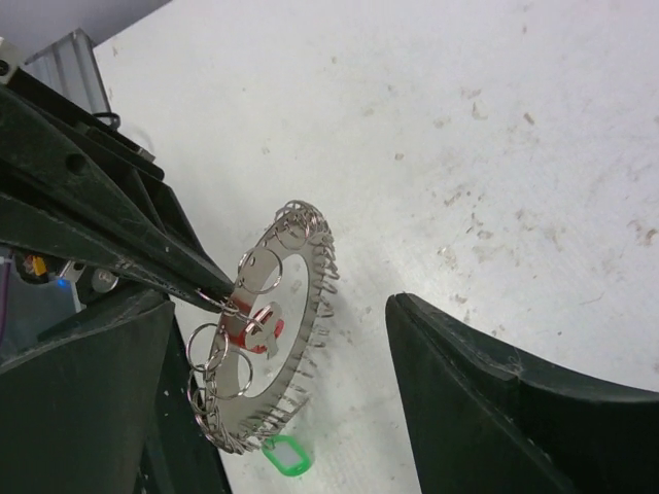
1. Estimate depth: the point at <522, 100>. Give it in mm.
398 mm
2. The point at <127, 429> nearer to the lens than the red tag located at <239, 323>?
Yes
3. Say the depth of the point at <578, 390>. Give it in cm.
6.8 cm
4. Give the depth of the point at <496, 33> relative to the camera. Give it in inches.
16.9 in
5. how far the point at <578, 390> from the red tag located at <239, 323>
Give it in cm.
15.4 cm
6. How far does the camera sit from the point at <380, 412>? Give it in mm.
325 mm
